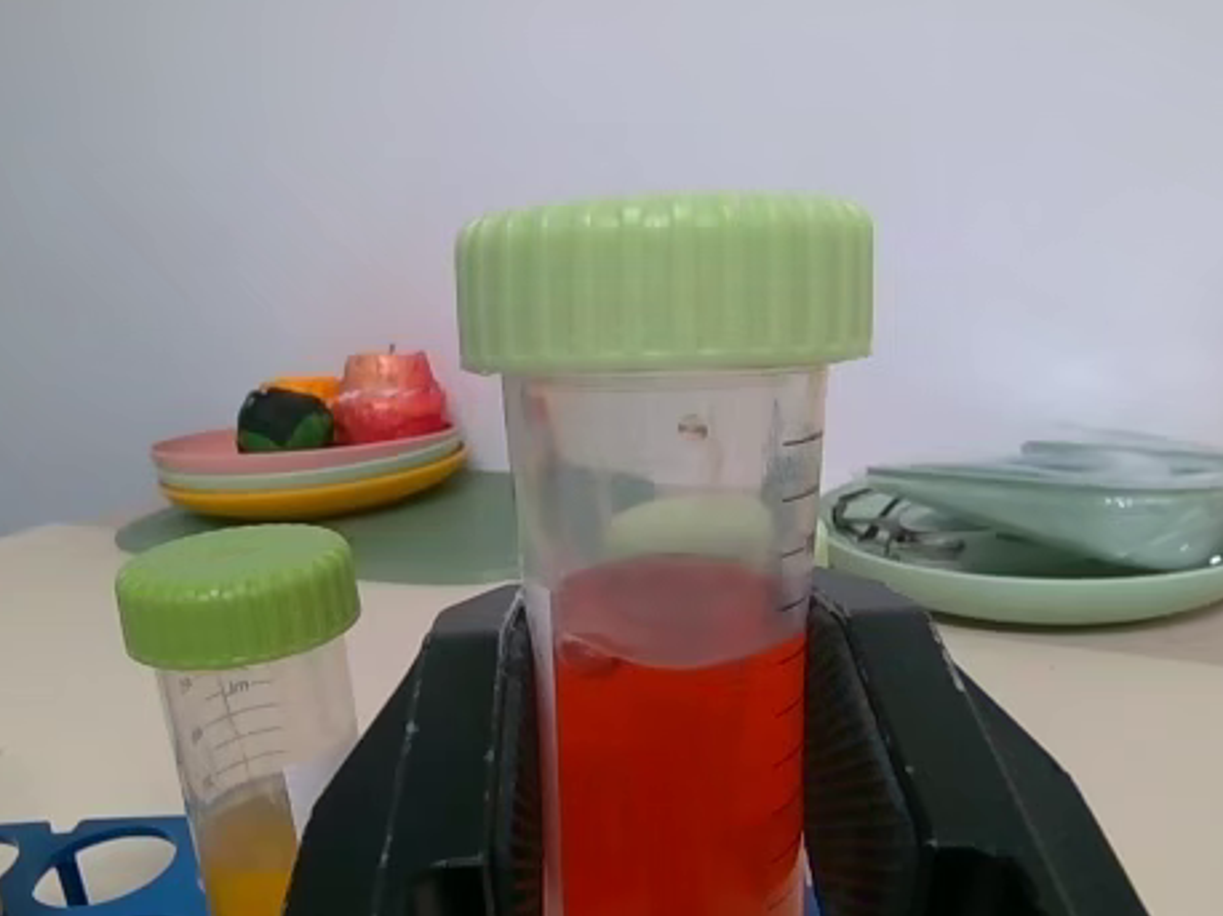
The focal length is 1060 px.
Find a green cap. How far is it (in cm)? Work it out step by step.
Location: (671, 279)
Opposite edges: (457, 287), (871, 276)
Apparent size = sqrt((871 - 457)^2 + (287 - 276)^2) = 414 px
Physical size: about 2.9 cm
Distance from the camera = focal length * physical size / apparent size = 1060 * 2.9 / 414 = 7.4 cm
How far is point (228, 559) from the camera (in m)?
0.149
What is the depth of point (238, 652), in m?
0.141
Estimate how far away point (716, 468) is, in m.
0.078
